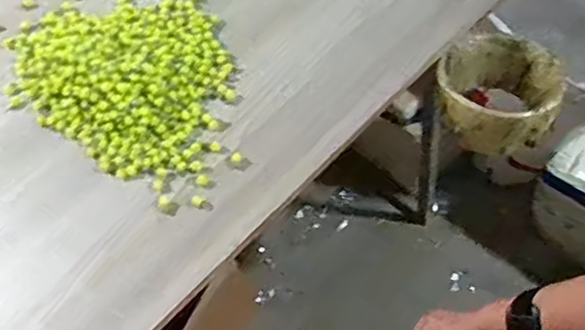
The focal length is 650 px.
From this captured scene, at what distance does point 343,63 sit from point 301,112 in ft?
0.371

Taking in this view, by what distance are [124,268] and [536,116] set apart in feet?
1.846

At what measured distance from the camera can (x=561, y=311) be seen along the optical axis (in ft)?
1.746

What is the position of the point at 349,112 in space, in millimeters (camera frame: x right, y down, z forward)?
(102, -93, 1163)

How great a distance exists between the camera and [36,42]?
39.39 inches

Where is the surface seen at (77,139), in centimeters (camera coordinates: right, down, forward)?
(-29.3, -3.4, 90.6)

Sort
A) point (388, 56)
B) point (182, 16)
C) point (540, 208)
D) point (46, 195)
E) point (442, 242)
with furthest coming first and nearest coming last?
point (442, 242) → point (540, 208) → point (388, 56) → point (182, 16) → point (46, 195)

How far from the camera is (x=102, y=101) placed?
0.900 metres

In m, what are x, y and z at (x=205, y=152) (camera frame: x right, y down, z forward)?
(-0.115, -0.016, 0.867)

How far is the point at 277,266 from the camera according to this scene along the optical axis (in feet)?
5.080

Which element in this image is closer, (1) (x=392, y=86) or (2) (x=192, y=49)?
(2) (x=192, y=49)

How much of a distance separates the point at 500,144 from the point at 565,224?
0.567 m

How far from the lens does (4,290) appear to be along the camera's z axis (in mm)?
808

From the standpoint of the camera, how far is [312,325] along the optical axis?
150.7 centimetres

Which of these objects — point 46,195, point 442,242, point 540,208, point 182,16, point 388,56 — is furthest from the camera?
point 442,242

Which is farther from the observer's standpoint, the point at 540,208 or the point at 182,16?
the point at 540,208

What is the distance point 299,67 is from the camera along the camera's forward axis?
113.4 centimetres

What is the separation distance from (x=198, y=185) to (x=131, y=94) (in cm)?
16.5

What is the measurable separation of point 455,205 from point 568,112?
14.30 inches

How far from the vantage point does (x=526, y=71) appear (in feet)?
3.185

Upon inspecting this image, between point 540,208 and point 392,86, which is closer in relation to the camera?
point 392,86

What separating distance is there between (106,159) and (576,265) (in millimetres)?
1045

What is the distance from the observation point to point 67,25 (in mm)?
1011
